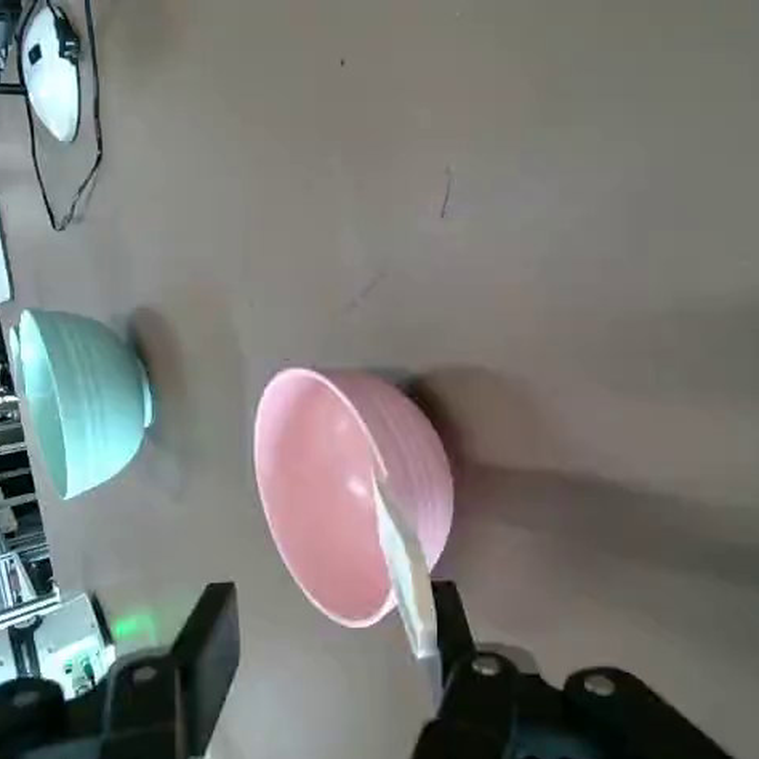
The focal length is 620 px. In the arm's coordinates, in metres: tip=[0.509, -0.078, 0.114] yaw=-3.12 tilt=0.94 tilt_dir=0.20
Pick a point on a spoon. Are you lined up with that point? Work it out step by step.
Spoon: pixel (399, 553)
Where the gripper would land, going straight down: (406, 573)
Offset right in the image ≈ -0.007 m
Offset up in the image ≈ 0.002 m
Image right, in the arm's axes = (cos(yaw), sin(yaw)) = (cos(-3.12), sin(-3.12)) = (-1.000, -0.022)
Image up, in the arm's axes = (-sin(yaw), cos(yaw)) = (0.022, -1.000)
Move = offset right × image right + offset up × image up = -0.007 × (-1.000, -0.022) + 0.002 × (0.022, -1.000) = (0.007, -0.002) m
Target = tip + move = (0.509, -0.078) + (0.007, -0.002) = (0.516, -0.080) m
Distance to move = √(0.007² + (-0.002)²) = 0.007 m
Lined up (within 0.02 m)? 0.007 < 0.02, so yes
